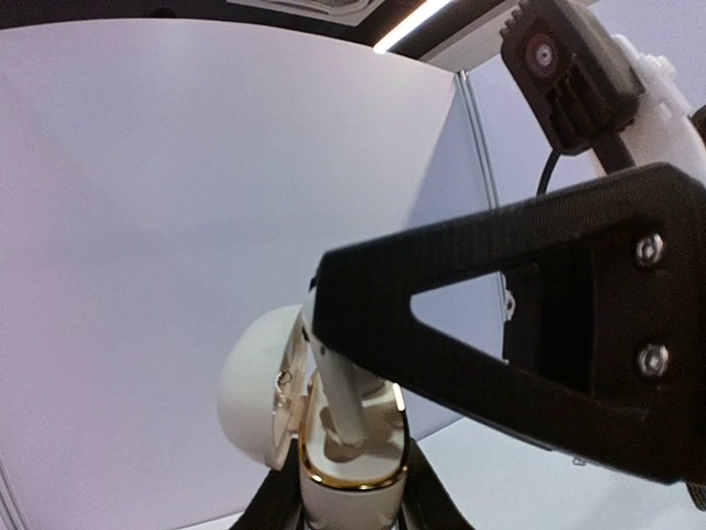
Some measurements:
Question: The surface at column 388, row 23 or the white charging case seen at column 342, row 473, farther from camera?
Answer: the surface at column 388, row 23

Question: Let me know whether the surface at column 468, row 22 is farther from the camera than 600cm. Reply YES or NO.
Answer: NO

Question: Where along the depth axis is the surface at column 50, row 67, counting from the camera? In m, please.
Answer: approximately 0.451m

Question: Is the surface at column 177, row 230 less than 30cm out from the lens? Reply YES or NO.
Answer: NO

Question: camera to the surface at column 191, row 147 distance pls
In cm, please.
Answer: approximately 58.8cm

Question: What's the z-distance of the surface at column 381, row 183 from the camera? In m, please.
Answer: approximately 0.797m

